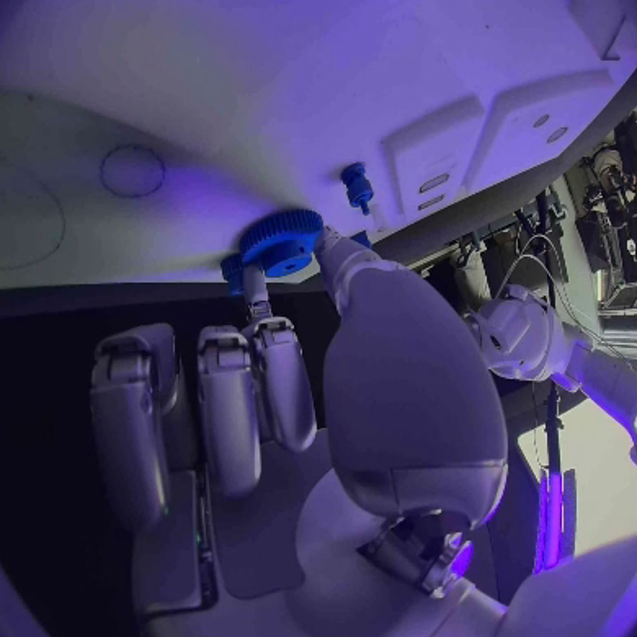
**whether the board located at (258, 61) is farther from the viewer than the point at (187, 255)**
No.

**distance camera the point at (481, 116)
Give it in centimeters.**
7.3 centimeters from the camera.

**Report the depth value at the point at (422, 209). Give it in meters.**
I'd estimate 0.179 meters.

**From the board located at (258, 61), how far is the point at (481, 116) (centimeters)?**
Somewhere around 10.5 centimeters.

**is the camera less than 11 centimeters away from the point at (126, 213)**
Yes.

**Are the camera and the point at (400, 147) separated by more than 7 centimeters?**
Yes.

